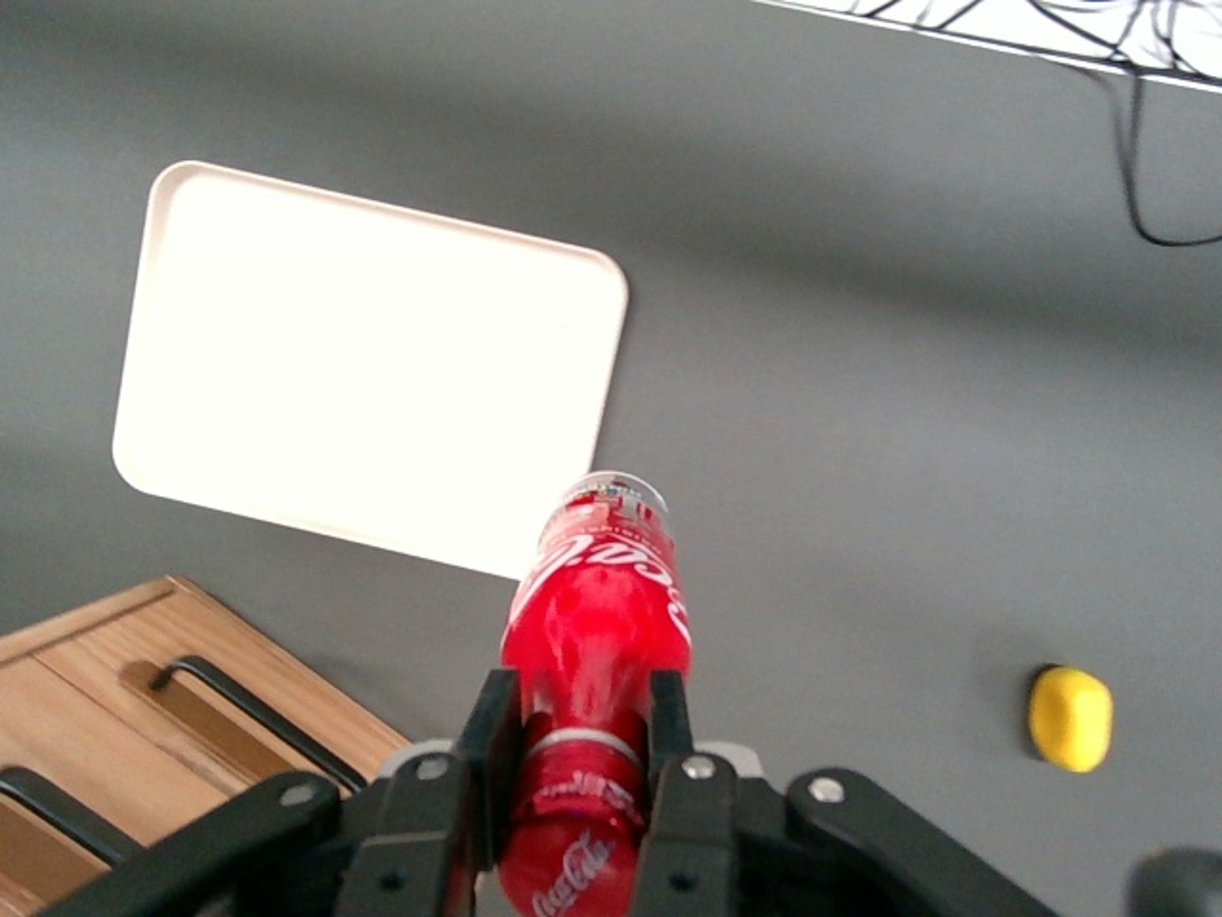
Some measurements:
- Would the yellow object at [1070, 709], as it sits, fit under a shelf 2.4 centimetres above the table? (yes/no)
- No.
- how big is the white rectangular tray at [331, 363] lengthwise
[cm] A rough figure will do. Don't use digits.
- Thirty-eight centimetres.
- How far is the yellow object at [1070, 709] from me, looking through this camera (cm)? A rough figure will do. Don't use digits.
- Fifty-seven centimetres.
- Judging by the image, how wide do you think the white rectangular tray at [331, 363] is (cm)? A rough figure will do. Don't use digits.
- Twenty-seven centimetres.
